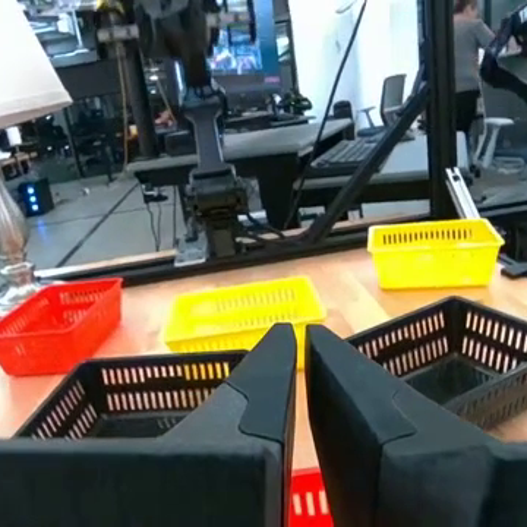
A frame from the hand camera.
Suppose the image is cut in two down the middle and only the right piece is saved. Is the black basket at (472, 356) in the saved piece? Yes.
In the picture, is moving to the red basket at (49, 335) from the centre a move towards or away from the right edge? Away from.
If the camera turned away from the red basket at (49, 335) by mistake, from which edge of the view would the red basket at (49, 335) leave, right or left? Left.
